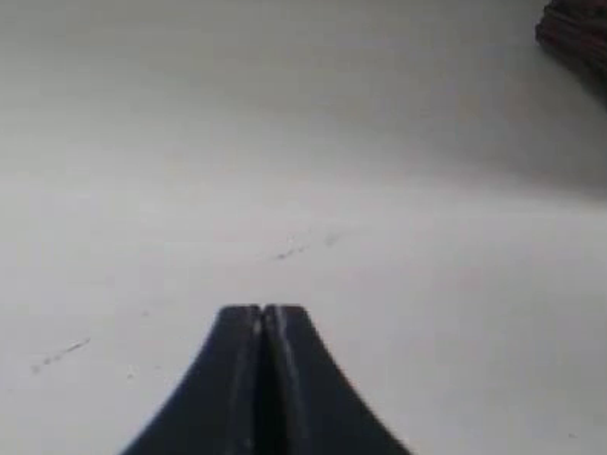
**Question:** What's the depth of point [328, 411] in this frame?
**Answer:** 8.7 centimeters.

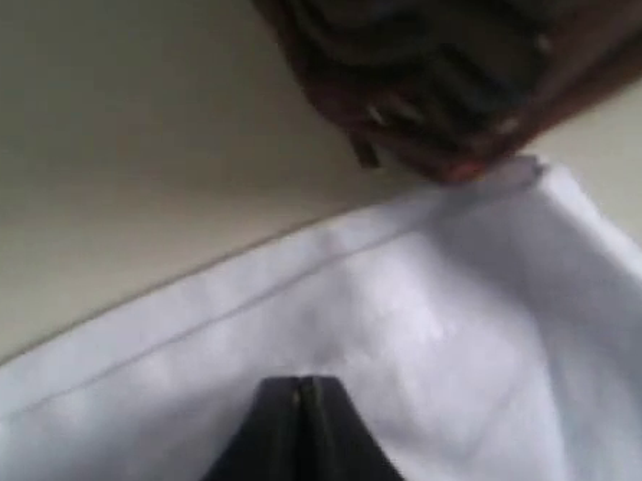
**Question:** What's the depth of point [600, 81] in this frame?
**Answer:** 9.3 centimeters.

